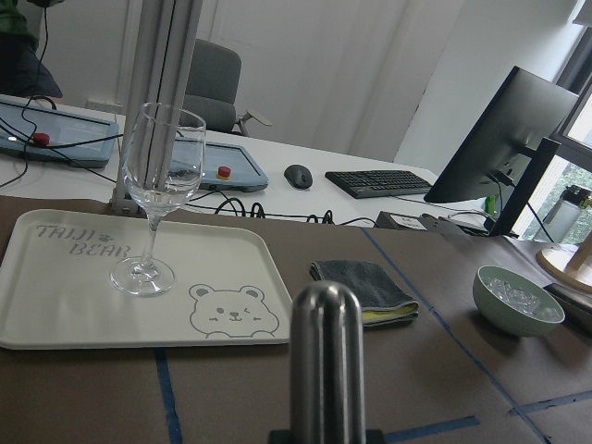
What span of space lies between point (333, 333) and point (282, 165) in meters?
1.199

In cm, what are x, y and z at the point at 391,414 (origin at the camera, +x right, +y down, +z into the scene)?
(9.7, 19.4, 43.8)

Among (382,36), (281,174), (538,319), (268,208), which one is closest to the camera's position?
(538,319)

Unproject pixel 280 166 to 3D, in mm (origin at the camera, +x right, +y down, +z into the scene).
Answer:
(-46, -170, 1268)

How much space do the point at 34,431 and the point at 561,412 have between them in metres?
0.570

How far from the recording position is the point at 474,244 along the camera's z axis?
3.036 ft

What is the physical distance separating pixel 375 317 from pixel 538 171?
0.710 metres

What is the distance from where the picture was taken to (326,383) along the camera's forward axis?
0.353 feet

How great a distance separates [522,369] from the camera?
58.0 cm

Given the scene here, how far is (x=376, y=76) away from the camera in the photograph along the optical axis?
8.324ft

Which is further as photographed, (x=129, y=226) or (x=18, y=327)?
(x=129, y=226)

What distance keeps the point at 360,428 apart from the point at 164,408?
1.003ft

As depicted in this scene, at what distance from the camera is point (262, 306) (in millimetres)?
518

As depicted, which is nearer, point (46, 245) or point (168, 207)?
point (168, 207)

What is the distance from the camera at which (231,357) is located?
43.7 cm

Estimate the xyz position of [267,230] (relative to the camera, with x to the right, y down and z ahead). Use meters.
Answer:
(-0.046, 0.010, 0.688)

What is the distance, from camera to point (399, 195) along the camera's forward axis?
1.372 metres

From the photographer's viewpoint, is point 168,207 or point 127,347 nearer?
point 127,347

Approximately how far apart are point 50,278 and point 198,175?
0.628ft

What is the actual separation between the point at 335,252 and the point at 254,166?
1.648 ft

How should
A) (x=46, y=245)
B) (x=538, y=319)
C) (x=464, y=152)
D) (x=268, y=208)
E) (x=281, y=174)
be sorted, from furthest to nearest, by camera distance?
(x=281, y=174) > (x=268, y=208) > (x=464, y=152) > (x=538, y=319) > (x=46, y=245)

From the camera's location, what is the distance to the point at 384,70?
2.492 meters

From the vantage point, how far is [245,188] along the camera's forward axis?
102.7 cm
